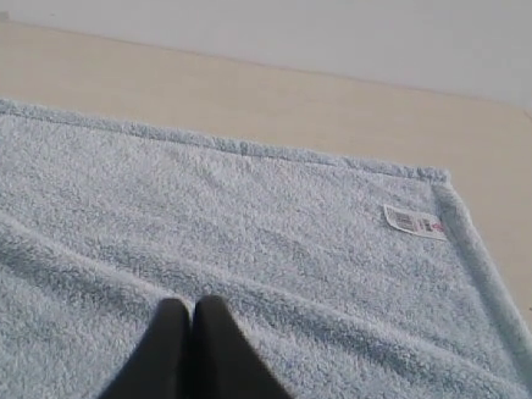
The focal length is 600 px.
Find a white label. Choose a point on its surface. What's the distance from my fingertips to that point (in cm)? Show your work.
Where the fingertips would meet: at (194, 339), depth ≈ 12.0 cm
White label: at (411, 222), depth ≈ 43.7 cm
Ahead = object depth − fingertip depth = 43.7 − 12.0 = 31.7 cm
Right of the fingertips ≈ 15.6 cm
Down from the fingertips ≈ -0.1 cm
Total distance = √(ahead² + right² + down²) = √(31.7² + 15.6² + (-0.1)²) = 35.3 cm
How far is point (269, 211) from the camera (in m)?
0.42
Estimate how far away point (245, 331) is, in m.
0.33
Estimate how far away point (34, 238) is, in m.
0.37
